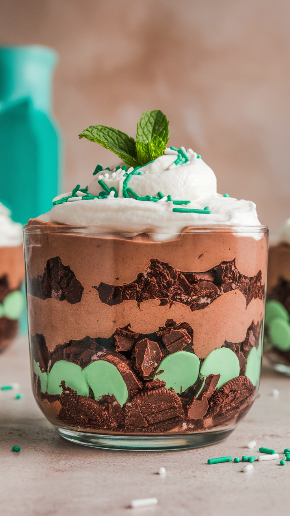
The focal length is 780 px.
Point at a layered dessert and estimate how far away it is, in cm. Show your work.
Pixel: (145, 293)
Endpoints: (143, 433), (151, 113)
Apparent size = sqrt((151 - 143)^2 + (433 - 113)^2) = 320 px
Real size: about 10.5 cm
Depth = focal length * real size / apparent size = 780 * 10.5 / 320 = 25.6 cm
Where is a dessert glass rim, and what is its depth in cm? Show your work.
Pixel: (124, 234)
Endpoints: (23, 230), (267, 230)
Apparent size = 267 - 23 = 244 px
Real size: about 8.0 cm
Depth = focal length * real size / apparent size = 780 * 8.0 / 244 = 25.6 cm
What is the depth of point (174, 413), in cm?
25.5
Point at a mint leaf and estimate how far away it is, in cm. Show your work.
Pixel: (114, 142)
Endpoints: (87, 127), (139, 163)
Apparent size = sqrt((139 - 87)^2 + (163 - 127)^2) = 63 px
Real size: about 2.4 cm
Depth = focal length * real size / apparent size = 780 * 2.4 / 63 = 29.7 cm
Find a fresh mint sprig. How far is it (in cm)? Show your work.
Pixel: (127, 143)
Endpoints: (79, 137), (168, 136)
Apparent size = sqrt((168 - 79)^2 + (137 - 136)^2) = 89 px
Real size: about 3.3 cm
Depth = focal length * real size / apparent size = 780 * 3.3 / 89 = 28.9 cm
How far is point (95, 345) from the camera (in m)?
0.26
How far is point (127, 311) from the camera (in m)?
0.25
